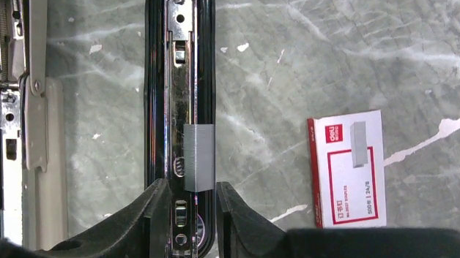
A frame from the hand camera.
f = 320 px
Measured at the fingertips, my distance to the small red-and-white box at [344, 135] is 9.2 centimetres.
